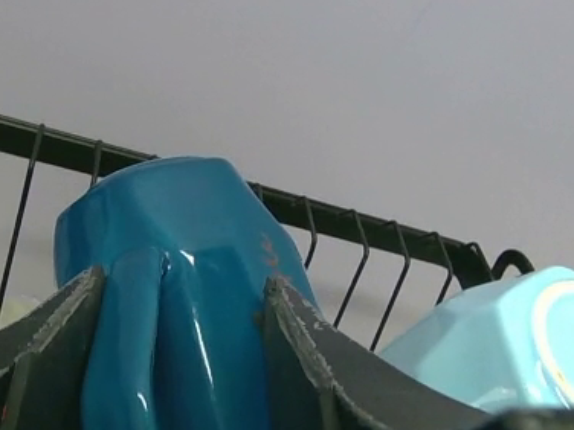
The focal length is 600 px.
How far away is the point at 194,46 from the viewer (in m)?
0.312

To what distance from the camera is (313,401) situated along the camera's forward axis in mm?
81

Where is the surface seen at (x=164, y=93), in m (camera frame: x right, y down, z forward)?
(-0.069, -0.068, 0.331)

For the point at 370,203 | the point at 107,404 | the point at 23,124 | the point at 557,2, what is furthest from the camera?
the point at 370,203

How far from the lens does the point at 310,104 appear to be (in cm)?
33.4

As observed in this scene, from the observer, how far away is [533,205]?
0.376 m

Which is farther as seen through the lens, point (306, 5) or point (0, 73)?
point (0, 73)

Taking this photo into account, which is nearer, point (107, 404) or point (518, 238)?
point (107, 404)

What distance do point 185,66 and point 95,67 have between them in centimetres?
5.1

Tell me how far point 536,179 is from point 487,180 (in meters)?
0.027

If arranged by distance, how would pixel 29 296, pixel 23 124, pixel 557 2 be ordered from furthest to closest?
pixel 29 296, pixel 557 2, pixel 23 124

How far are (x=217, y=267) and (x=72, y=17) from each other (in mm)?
220

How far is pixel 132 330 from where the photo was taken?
0.389ft

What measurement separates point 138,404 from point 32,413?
1.05 inches

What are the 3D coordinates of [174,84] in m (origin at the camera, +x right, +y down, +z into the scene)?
(-0.063, -0.072, 0.327)

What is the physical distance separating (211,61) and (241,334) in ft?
0.712

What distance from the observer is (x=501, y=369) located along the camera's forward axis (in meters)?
0.158

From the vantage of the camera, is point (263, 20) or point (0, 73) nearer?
point (263, 20)

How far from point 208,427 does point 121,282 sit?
1.41 inches

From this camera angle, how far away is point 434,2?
296mm

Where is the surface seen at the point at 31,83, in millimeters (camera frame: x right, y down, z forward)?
(-146, -76, 327)

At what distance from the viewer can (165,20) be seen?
30.3 centimetres

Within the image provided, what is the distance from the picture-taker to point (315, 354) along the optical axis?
9.6 centimetres
